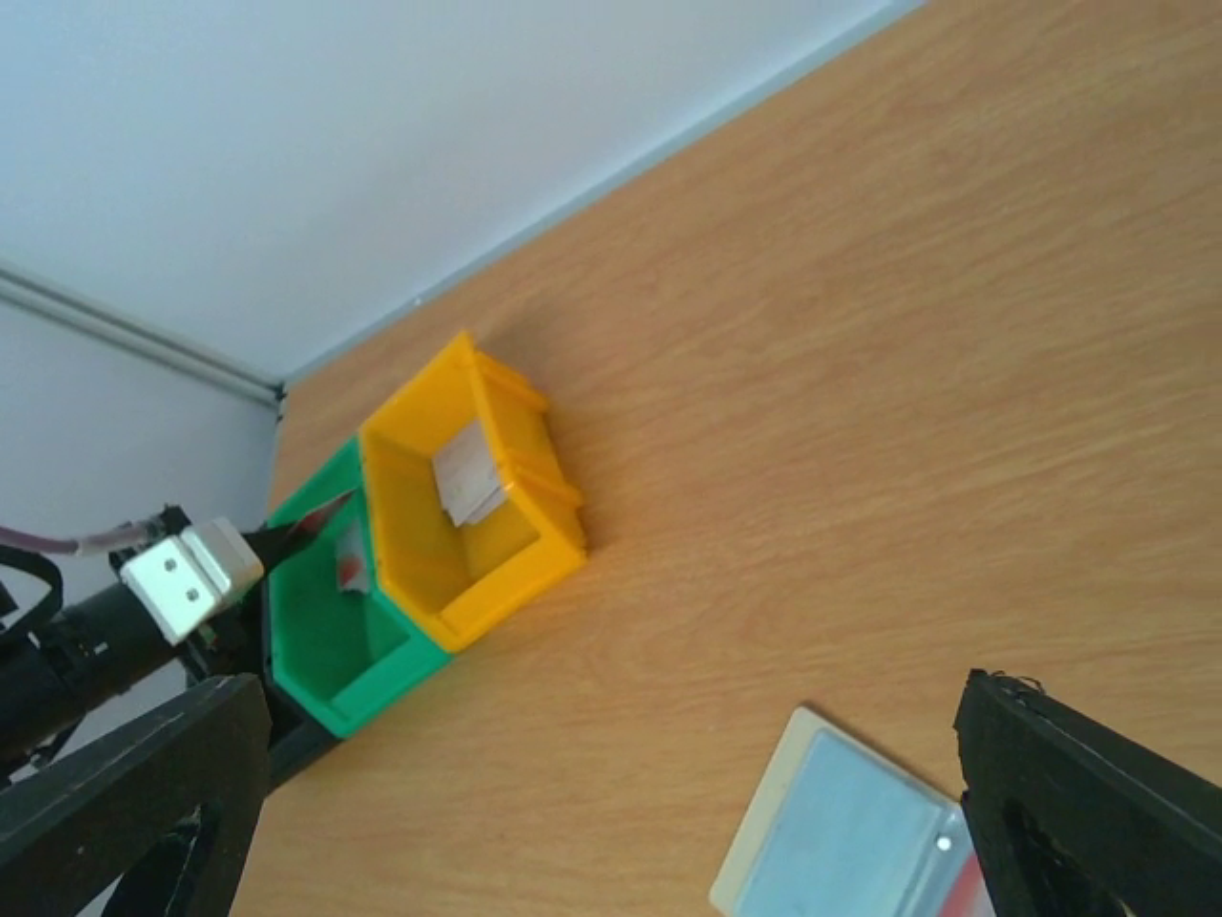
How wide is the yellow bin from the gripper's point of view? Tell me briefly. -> 5.8 inches
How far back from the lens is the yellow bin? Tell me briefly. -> Roughly 20.4 inches from the viewpoint.
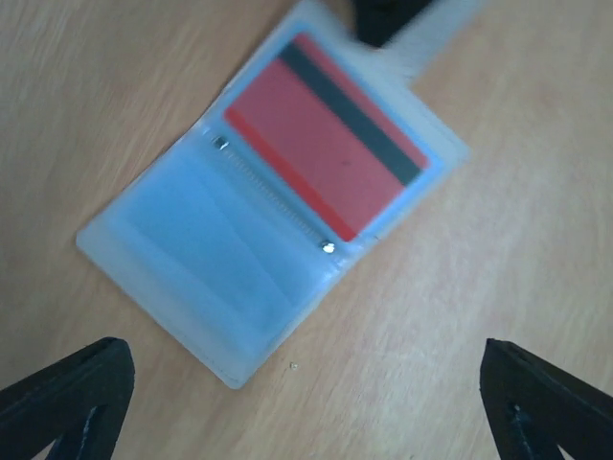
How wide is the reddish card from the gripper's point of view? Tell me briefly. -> 2.3 inches
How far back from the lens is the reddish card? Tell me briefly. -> Roughly 7.3 inches from the viewpoint.
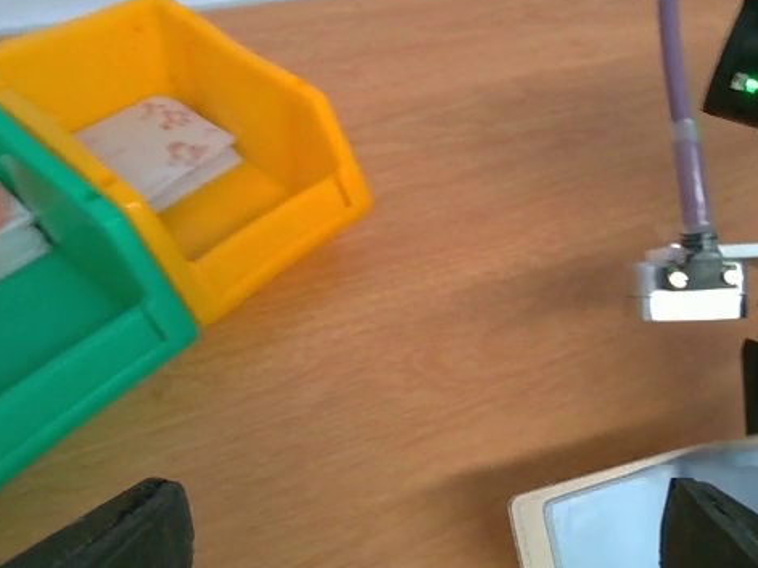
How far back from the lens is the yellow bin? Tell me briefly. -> Roughly 13.6 inches from the viewpoint.
